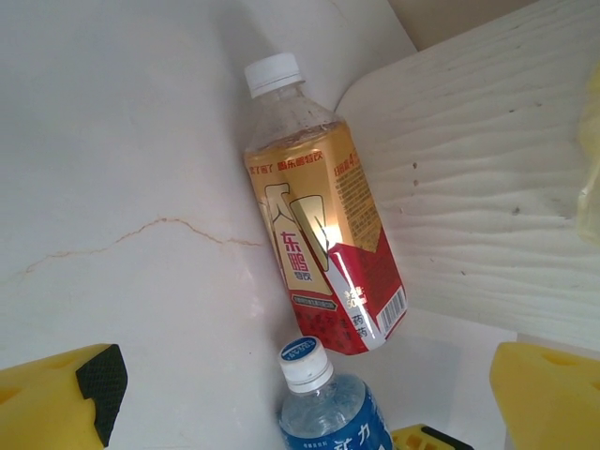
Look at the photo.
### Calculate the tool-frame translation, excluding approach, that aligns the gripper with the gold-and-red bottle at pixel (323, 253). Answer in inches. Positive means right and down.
0.4, 1.2

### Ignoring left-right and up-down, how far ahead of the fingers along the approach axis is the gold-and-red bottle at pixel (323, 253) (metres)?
0.109

